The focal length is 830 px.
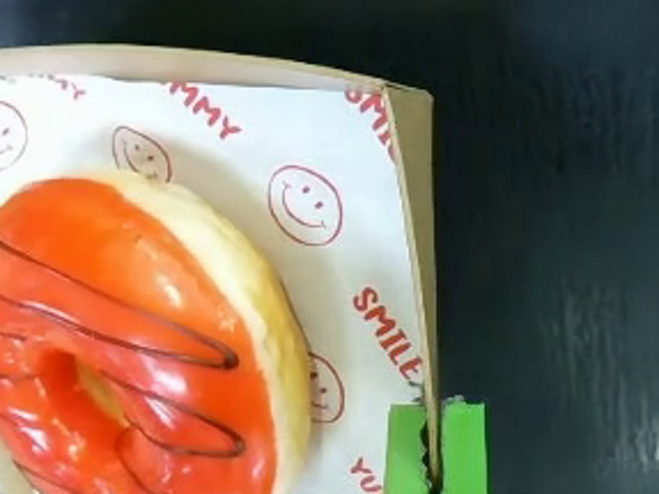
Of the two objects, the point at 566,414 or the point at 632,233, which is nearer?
the point at 632,233

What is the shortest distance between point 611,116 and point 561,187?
0.02m

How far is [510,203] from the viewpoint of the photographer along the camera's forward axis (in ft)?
0.65

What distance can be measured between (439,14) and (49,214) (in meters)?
0.10

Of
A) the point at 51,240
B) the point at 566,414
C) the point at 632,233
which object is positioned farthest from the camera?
the point at 566,414

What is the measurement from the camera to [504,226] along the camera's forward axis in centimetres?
20.1

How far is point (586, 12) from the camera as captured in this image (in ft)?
0.57

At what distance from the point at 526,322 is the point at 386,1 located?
90 mm

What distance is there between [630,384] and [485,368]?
0.132ft

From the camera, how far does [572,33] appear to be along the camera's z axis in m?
0.18

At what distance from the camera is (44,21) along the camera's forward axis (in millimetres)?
205

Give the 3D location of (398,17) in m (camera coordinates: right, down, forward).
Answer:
(0.015, -0.052, 0.184)

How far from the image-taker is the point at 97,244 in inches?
6.10

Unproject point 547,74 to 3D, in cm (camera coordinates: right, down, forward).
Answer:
(4.9, -3.9, 18.2)

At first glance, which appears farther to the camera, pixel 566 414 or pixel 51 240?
pixel 566 414

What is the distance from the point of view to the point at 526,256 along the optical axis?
204 millimetres

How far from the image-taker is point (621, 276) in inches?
7.89

